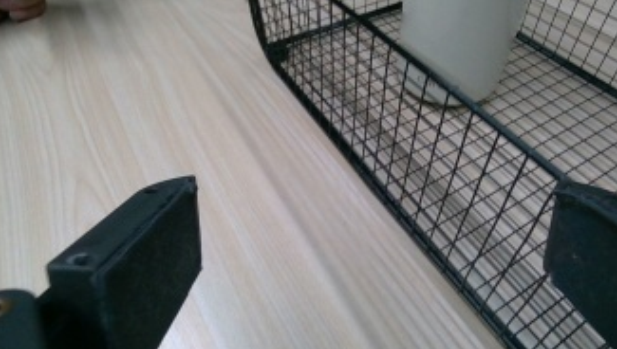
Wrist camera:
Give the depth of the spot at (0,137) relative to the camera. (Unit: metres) Estimated at 0.311m.
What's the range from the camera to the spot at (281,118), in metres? Estimated at 0.307m.
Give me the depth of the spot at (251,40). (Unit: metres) Roughly 0.380m from the viewpoint.
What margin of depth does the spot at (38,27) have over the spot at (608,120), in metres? Around 0.134m, I think.
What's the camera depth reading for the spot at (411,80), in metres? Approximately 0.300m.
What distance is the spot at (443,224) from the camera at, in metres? About 0.233m from the camera.
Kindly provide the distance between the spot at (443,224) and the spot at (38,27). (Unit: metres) Roughly 0.425m in a straight line.
